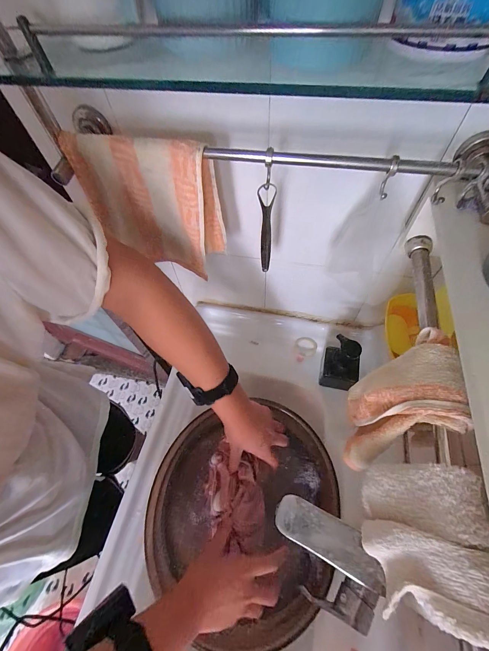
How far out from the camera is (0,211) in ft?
0.659

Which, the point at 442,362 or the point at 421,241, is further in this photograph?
the point at 421,241

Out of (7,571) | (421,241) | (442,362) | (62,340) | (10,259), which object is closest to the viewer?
(10,259)

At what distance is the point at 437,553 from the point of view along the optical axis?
0.197 m

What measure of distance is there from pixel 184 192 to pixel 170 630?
510 mm

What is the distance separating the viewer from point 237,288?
607mm

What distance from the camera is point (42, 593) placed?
0.898m

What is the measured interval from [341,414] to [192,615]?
1.238 feet

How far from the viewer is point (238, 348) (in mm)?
652

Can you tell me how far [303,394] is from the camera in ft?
1.948

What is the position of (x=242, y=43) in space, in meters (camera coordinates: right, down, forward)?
(-0.002, -0.202, 0.195)

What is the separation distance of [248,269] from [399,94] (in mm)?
384

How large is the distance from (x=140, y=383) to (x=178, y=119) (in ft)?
3.945

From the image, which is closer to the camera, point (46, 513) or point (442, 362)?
point (442, 362)

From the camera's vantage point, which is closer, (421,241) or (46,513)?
(421,241)

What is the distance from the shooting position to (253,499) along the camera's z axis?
0.475 meters

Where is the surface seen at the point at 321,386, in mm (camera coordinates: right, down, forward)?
(164, 130, 582)

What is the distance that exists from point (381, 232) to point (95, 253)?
0.366 meters

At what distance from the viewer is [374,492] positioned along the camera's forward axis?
0.276 metres

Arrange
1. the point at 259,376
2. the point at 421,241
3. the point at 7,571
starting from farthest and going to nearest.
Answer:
the point at 259,376 → the point at 7,571 → the point at 421,241

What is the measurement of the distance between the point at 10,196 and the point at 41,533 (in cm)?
48.4

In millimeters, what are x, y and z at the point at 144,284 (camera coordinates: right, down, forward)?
(-117, -48, 320)

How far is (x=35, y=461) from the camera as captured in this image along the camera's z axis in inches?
15.27
